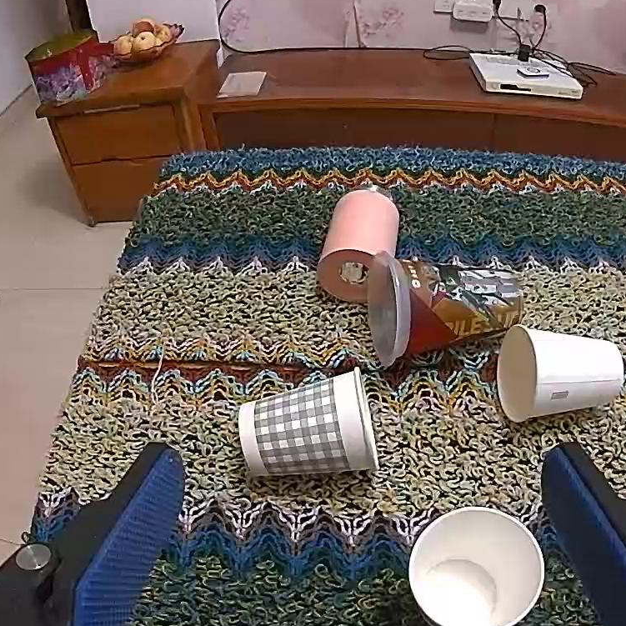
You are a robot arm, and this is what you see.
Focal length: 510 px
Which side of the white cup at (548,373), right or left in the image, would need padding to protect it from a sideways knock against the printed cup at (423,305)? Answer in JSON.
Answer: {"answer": "left"}
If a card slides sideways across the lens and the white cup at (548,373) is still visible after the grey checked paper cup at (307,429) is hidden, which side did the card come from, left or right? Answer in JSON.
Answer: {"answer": "left"}
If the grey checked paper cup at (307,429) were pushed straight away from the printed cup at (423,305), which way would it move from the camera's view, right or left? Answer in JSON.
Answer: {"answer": "left"}
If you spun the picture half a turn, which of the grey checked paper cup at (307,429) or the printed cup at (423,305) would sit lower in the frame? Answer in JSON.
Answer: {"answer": "the printed cup"}
